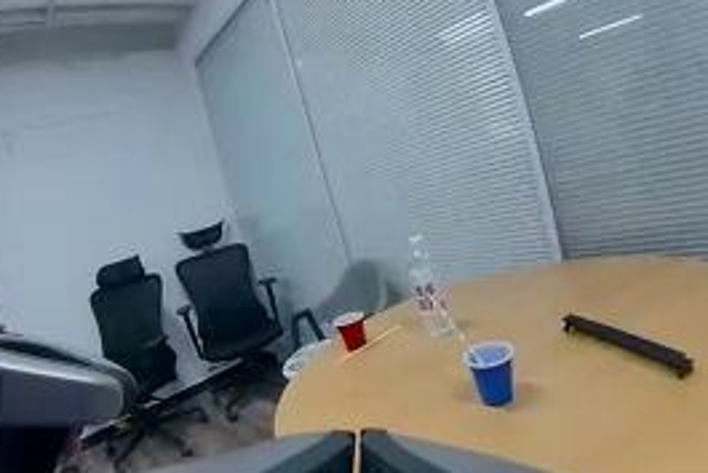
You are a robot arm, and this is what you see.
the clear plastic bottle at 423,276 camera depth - 86.0 centimeters.
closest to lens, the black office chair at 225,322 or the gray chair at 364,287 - The gray chair.
